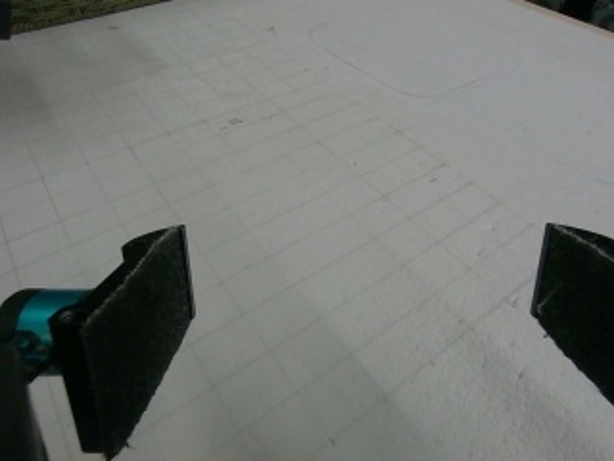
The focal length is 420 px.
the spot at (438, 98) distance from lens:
11.3 in
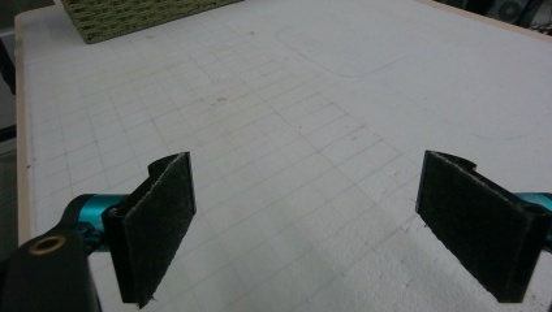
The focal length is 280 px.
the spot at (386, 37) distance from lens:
13.3 in
